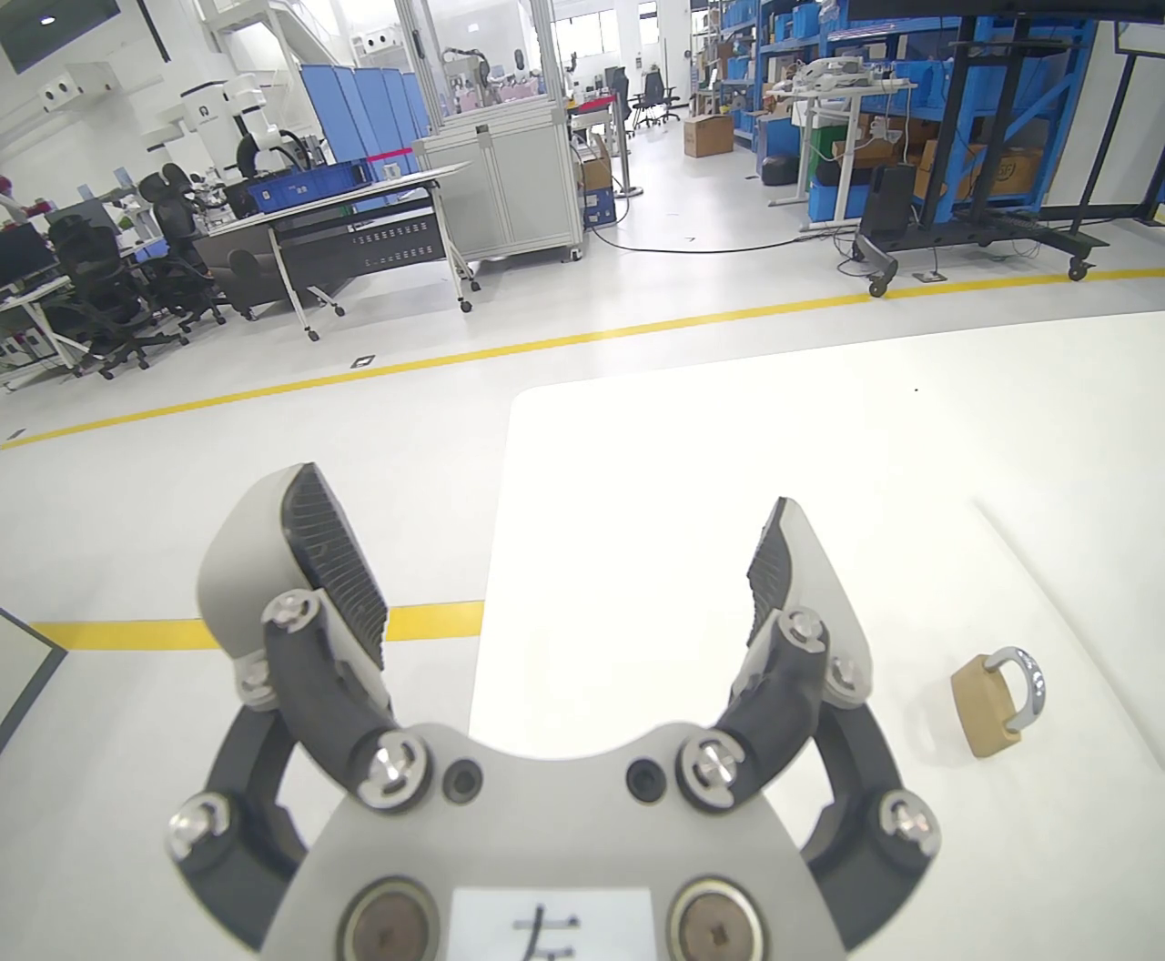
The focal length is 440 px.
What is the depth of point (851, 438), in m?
0.376
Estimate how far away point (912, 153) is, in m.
2.274
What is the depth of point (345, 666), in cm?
7.7
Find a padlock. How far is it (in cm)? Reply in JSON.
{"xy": [987, 716], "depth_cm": 20.2}
